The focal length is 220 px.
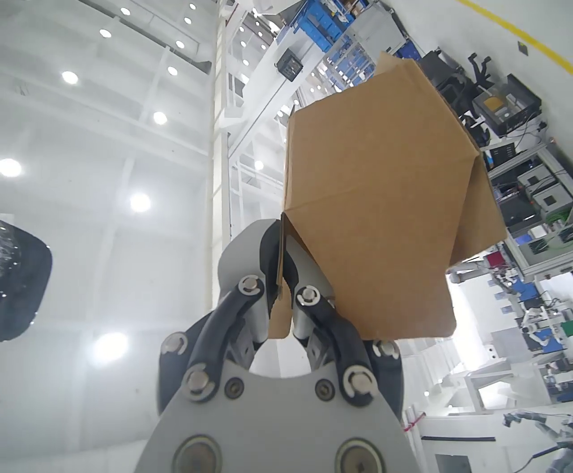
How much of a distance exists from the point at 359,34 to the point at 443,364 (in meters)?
9.81

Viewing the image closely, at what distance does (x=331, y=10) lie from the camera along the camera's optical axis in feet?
16.69

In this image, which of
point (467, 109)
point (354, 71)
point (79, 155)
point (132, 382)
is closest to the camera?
point (467, 109)

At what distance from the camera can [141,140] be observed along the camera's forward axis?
570.3 centimetres

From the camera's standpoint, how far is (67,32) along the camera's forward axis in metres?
5.09

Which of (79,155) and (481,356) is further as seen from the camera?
(481,356)

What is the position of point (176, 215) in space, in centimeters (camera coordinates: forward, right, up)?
(560.6, -272.6, 61.6)

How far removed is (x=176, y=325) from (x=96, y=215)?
287.7 cm

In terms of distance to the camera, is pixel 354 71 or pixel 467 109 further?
pixel 354 71

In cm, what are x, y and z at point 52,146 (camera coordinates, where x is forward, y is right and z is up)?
(417.7, -485.5, 196.9)

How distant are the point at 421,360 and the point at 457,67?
7.83 m

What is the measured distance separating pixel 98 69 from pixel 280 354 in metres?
9.35

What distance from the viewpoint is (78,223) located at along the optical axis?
4063mm

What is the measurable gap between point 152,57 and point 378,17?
7041mm

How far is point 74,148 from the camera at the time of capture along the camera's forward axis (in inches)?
176.13

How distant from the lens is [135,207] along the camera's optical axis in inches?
195.76

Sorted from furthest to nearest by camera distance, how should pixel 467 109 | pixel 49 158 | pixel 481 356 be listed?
pixel 481 356
pixel 49 158
pixel 467 109

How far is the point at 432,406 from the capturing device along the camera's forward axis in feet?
21.21

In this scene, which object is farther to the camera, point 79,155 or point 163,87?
point 163,87

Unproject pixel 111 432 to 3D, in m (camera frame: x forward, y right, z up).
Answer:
(2.814, -2.449, -2.827)

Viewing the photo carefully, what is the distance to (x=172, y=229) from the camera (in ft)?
17.71

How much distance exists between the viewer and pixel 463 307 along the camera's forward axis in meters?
6.55

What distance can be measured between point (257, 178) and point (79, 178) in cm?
496.4
